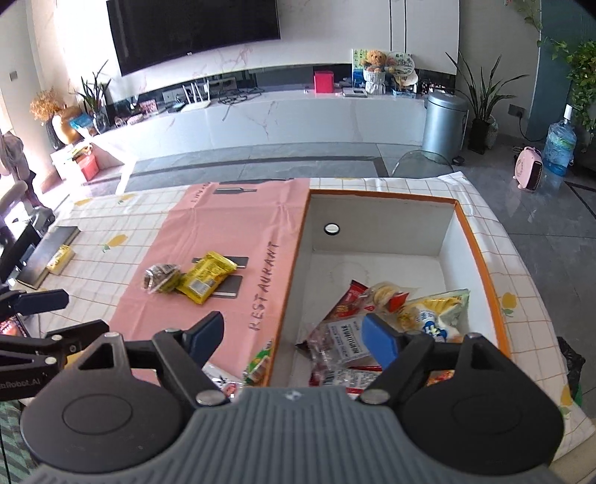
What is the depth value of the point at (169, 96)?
174.9 cm.
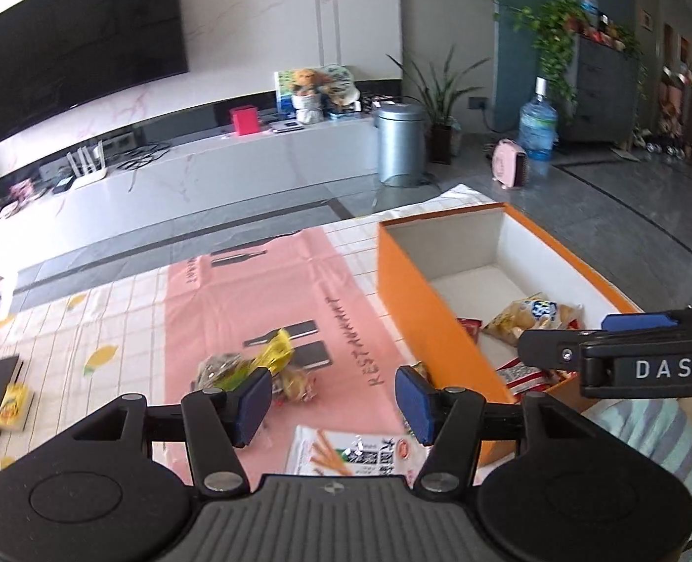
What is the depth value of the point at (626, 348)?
10.1 cm.
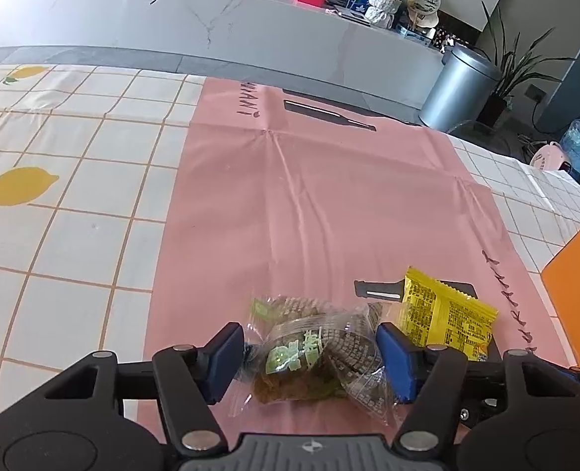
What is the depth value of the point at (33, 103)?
25.2 cm.
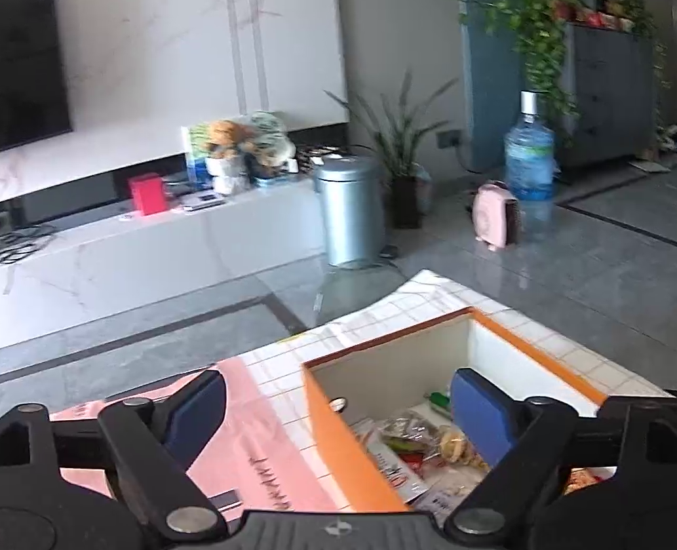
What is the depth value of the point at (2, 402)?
125.7 cm.
